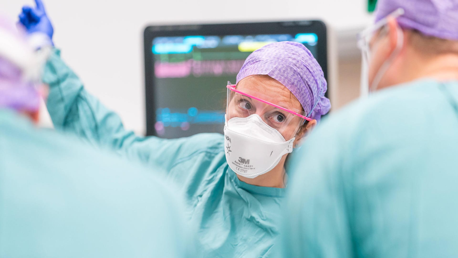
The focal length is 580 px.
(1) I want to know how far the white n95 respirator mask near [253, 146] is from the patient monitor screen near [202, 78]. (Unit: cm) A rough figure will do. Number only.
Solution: 42
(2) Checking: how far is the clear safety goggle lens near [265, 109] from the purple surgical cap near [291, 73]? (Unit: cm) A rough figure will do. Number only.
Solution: 8
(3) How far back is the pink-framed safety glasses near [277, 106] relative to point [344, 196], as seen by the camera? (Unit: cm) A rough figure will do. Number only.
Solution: 27
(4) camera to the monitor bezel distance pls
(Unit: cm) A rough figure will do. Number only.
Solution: 130
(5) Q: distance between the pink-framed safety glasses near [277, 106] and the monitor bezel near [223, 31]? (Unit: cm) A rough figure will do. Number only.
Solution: 40
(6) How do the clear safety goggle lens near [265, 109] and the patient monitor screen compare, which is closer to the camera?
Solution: clear safety goggle lens
